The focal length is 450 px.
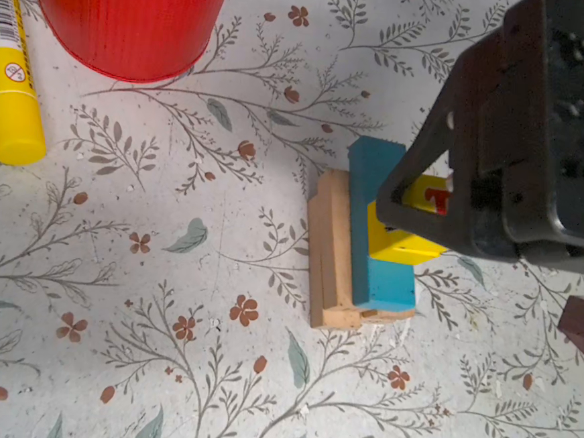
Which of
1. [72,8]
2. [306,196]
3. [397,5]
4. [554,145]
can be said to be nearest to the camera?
[554,145]

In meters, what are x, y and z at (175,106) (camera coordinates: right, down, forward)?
(-0.072, -0.062, 0.272)

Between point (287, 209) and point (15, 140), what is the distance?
0.156m

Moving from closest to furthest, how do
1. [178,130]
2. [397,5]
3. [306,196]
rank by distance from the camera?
1. [178,130]
2. [306,196]
3. [397,5]

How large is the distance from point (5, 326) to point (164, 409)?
8.7 centimetres

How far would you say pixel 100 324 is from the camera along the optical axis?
8.49 inches

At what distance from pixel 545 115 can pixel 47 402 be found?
219 millimetres

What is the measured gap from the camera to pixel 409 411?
0.281 m

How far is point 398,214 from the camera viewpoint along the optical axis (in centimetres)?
20.9

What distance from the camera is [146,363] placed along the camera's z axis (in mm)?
220

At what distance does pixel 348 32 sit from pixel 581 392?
11.36 inches

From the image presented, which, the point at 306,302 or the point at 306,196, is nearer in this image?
the point at 306,302

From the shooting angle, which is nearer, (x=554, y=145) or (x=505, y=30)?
(x=554, y=145)

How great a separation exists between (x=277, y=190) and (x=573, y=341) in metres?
0.241

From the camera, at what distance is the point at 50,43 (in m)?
0.249

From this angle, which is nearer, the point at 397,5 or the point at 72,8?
the point at 72,8

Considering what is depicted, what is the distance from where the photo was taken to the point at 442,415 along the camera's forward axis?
0.290 meters

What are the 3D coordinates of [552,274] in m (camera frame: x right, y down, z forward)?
(0.187, 0.040, 0.369)

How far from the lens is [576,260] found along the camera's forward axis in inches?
5.79

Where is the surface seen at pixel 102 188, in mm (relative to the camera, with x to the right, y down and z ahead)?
(-105, -15, 237)

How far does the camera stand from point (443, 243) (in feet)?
0.565

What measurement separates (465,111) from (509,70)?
1.9 cm

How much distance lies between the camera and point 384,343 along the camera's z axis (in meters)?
0.287
